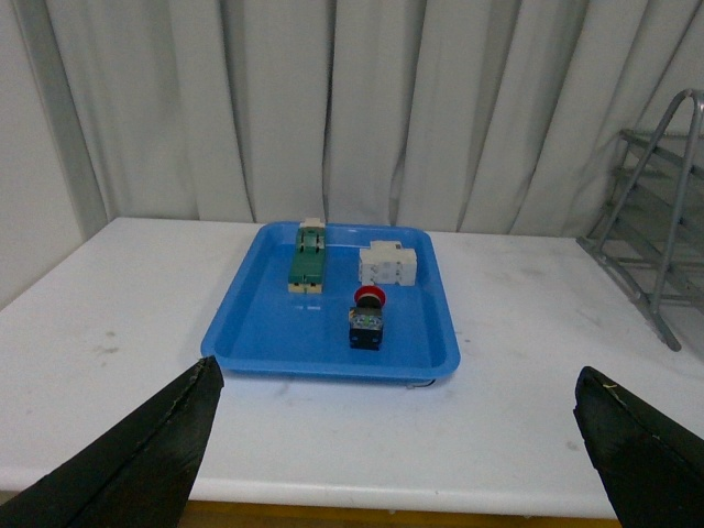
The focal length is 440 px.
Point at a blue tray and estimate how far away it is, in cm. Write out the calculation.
Location: (272, 330)
Edges: (225, 294), (447, 308)
Apparent size = √((447 − 225)² + (308 − 294)²) = 222 px
Physical size ≈ 26.1 cm
Distance = focal length × physical size ÷ apparent size = 440 × 26.1 ÷ 222 = 51.7 cm
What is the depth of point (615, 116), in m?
0.619
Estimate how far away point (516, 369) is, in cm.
47.8
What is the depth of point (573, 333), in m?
0.533
